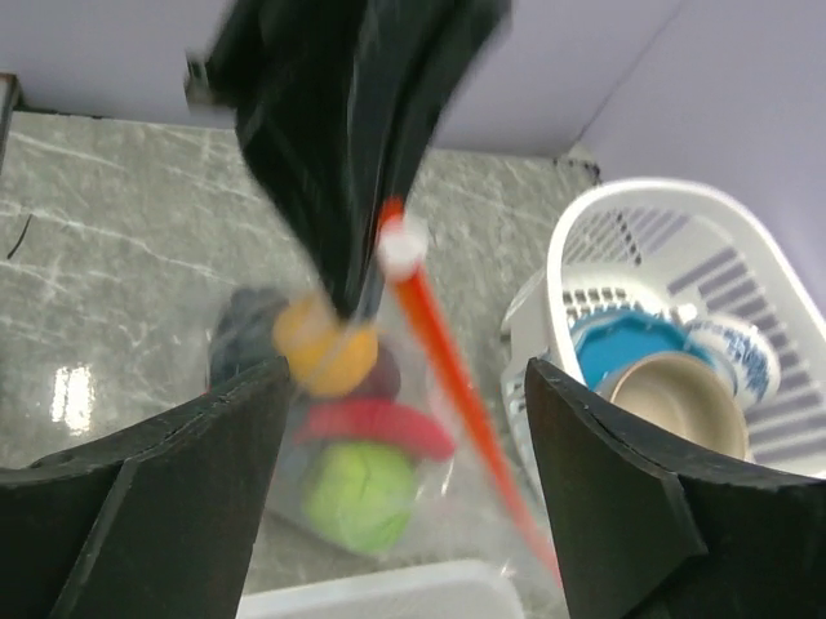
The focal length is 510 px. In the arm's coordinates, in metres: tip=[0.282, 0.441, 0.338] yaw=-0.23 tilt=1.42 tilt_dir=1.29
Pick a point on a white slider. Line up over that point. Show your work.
White slider: at (403, 237)
Going straight down, the gripper lands at: (292, 516)
Error right in the picture ≈ -0.001 m
Error up in the picture ≈ 0.051 m
Picture right, in the arm's axes = (cos(yaw), sin(yaw)) = (cos(-0.23), sin(-0.23)) = (0.974, -0.228)
Picture up, in the arm's axes = (-sin(yaw), cos(yaw)) = (0.228, 0.974)
Move = error right × picture right + error up × picture up = -0.001 × (0.974, -0.228) + 0.051 × (0.228, 0.974) = (0.011, 0.050) m
Target = tip + move = (0.282, 0.441) + (0.011, 0.050) = (0.293, 0.491) m
Distance to move = √(0.011² + 0.050²) = 0.051 m
Lined up before the move (within 0.02 m)? 0.051 ≥ 0.02, so no
